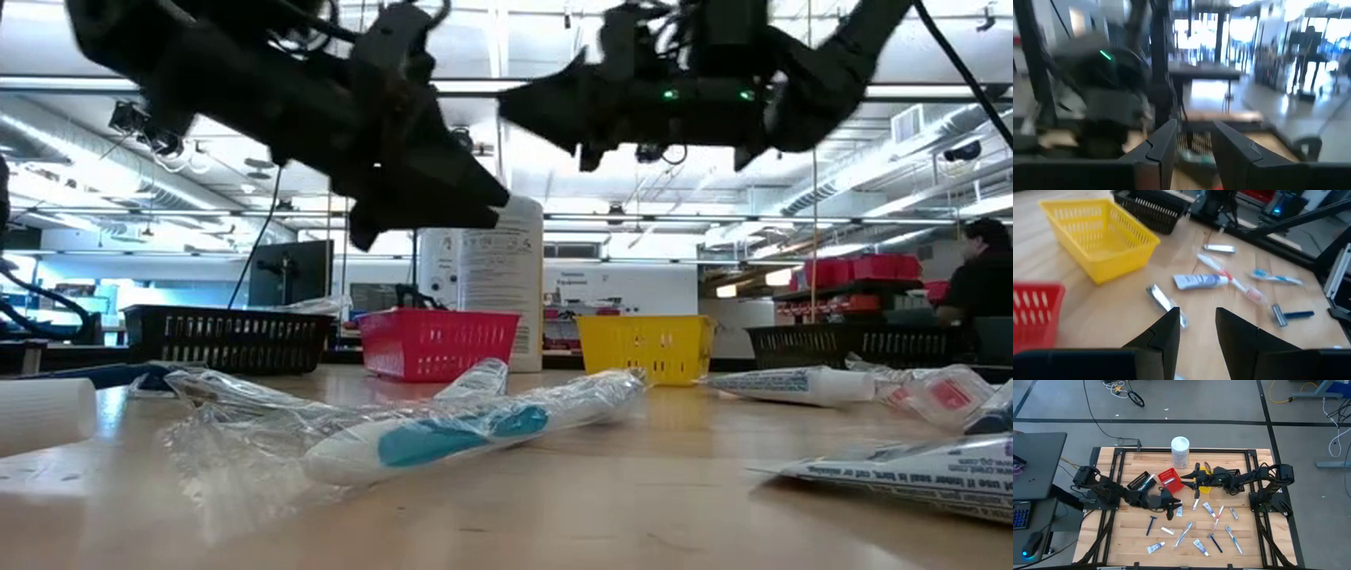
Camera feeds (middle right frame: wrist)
Euclidean distance to the small silvery tube near (x=1164, y=301) from fingertips ... 5.5 inches.
the white-blue toothpaste tube near (x=1199, y=281) approach depth from the gripper tips ... 7.2 inches.
